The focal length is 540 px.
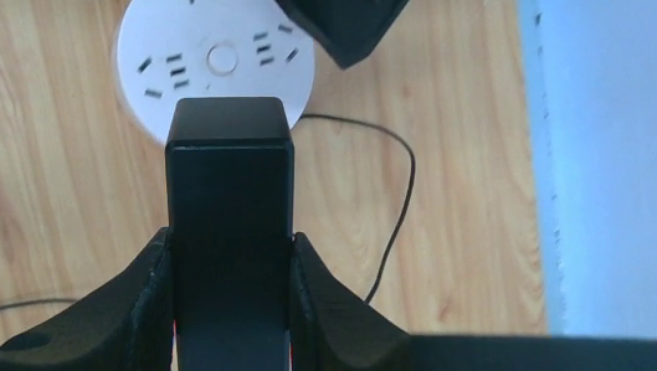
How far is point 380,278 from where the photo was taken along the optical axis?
13.60 inches

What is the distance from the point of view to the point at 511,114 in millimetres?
384

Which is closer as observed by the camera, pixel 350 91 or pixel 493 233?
pixel 350 91

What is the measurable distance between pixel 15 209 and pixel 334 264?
0.598 ft

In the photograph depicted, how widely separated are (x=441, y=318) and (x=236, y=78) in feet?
0.717

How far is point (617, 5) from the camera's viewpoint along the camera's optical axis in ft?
1.182

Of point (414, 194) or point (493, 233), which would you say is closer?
point (414, 194)

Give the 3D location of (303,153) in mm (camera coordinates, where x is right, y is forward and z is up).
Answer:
(-15, 314, 19)

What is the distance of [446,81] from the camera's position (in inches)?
14.02

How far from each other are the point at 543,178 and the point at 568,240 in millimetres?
56

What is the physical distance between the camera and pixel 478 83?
14.51 inches

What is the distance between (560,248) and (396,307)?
0.167 m

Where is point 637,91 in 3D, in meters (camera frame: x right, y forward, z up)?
(0.194, 0.363, 0.060)

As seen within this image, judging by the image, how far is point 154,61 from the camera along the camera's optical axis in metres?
0.241

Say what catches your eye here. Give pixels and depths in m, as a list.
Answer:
- round socket hub [215, 52]: 0.254 m
- black plug adapter [229, 189]: 0.119 m

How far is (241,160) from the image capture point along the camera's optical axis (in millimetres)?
118

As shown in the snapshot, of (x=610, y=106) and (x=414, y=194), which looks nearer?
(x=414, y=194)

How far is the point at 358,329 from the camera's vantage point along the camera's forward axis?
83mm
